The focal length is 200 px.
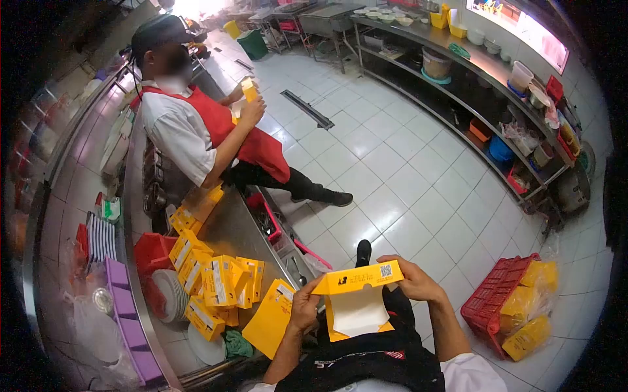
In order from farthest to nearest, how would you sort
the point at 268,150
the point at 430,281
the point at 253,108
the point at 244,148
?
1. the point at 268,150
2. the point at 244,148
3. the point at 253,108
4. the point at 430,281

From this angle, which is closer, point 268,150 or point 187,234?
point 187,234

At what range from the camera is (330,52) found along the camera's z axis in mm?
2060

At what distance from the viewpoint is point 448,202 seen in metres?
1.318

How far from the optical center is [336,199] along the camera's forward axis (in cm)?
160.5

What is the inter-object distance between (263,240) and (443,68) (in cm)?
189.0

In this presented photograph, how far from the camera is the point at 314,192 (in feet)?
5.490

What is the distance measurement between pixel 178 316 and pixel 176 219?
475mm

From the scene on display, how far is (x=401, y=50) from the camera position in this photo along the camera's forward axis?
1.532 meters

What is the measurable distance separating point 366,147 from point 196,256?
5.043 feet

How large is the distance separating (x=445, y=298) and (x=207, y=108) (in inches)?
39.30

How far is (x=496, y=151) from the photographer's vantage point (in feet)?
3.900

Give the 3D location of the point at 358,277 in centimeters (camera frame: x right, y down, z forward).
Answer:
(9.0, 15.7, 38.1)

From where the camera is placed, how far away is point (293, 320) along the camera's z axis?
15.08 inches

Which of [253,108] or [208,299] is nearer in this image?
[208,299]

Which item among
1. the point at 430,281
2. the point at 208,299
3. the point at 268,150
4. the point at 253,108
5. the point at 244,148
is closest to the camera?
the point at 430,281

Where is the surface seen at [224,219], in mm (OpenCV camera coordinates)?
(-386, 84, 804)

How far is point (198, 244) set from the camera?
0.674 metres

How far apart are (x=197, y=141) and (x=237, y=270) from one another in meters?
0.429

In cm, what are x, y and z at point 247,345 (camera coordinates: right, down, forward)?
(-24.7, 54.6, 57.5)

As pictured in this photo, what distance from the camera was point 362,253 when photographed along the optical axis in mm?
1388

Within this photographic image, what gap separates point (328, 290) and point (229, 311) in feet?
1.588

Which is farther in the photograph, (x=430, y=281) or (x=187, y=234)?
(x=187, y=234)
